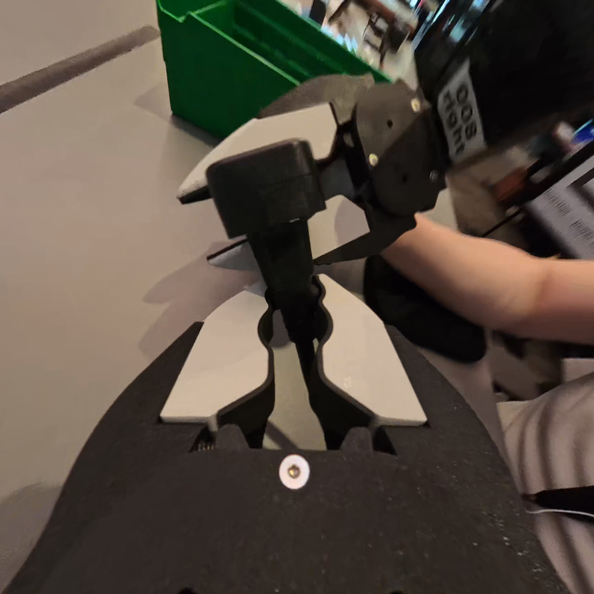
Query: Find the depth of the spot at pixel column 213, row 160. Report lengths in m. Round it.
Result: Estimated at 0.12m.
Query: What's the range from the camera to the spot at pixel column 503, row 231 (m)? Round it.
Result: I'd estimate 2.35m.
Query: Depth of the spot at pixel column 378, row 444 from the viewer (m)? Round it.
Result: It's roughly 0.06m from the lens.
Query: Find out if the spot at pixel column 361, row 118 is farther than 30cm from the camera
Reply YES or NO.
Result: NO
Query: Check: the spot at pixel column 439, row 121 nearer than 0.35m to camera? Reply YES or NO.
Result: YES
